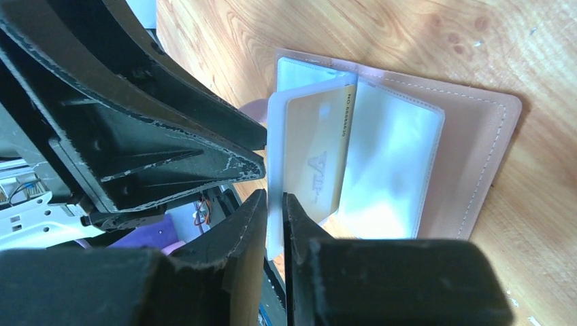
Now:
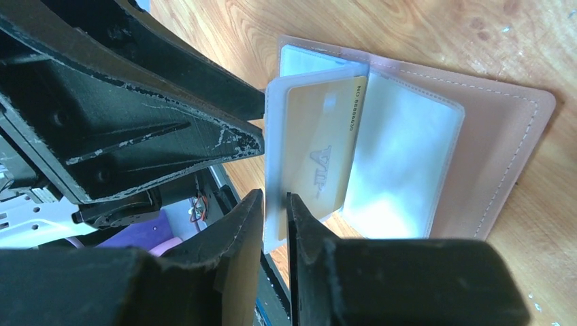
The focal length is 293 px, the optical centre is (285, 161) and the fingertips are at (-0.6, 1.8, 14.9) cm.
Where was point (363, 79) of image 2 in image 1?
[352, 88]
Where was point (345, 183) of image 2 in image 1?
[339, 186]
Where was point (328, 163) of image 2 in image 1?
[325, 168]
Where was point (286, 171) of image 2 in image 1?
[287, 177]
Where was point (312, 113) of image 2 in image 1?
[309, 121]
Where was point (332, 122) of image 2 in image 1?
[327, 129]
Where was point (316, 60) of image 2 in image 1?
[310, 71]
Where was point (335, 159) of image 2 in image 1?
[330, 164]
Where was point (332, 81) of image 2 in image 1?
[325, 91]
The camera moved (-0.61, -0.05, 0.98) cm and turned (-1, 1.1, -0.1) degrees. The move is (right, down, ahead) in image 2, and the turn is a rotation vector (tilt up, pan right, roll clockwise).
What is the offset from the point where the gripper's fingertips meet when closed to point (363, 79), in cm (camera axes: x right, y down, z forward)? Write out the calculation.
Match in image 1: (352, 88)
Lens distortion: small
Corrected for the turn = (352, 88) rotated by (1, -1.1, 0.1) degrees = (347, 83)
Disparity in x = 347 - 363 = -16 px
Pixels from centre = 347 - 285 = 62 px
Depth = (focal length · move right - pixels from centre · move ahead) / disparity = (293 · (-0.61) - 62 · 0.98) / (-16) = (-178.73 - 60.76) / (-16) = -239.49 / (-16) = 15.0 cm
Right of the camera = (x - centre x) · depth / focal length = (363 - 285) · 15.0 / 293 = 4.0 cm
Down from the camera = (y - centre y) · depth / focal length = (79 - 161) · 15.0 / 293 = -4.2 cm
From the fingertips = (right, down, depth) - fingertips = (4.0, -4.2, 15.0) - (-0.6, 1.8, 14.9) = (4.6, -6.0, 0.1) cm
Between the fingers? no
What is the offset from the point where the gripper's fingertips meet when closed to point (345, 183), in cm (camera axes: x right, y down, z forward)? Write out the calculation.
Match in image 1: (339, 186)
Lens distortion: small
Corrected for the turn = (339, 186) rotated by (1, -1.1, 0.1) degrees = (333, 181)
Disparity in x = 333 - 345 = -12 px
Pixels from centre = 333 - 285 = 48 px
Depth = (focal length · move right - pixels from centre · move ahead) / disparity = (293 · (-0.61) - 48 · 0.98) / (-12) = (-178.73 - 47.04) / (-12) = -225.77 / (-12) = 18.8 cm
Right of the camera = (x - centre x) · depth / focal length = (345 - 285) · 18.8 / 293 = 3.8 cm
Down from the camera = (y - centre y) · depth / focal length = (183 - 161) · 18.8 / 293 = 1.4 cm
From the fingertips = (right, down, depth) - fingertips = (3.8, 1.4, 18.8) - (-0.6, 1.8, 14.9) = (4.4, -0.4, 3.9) cm
Between the fingers? no
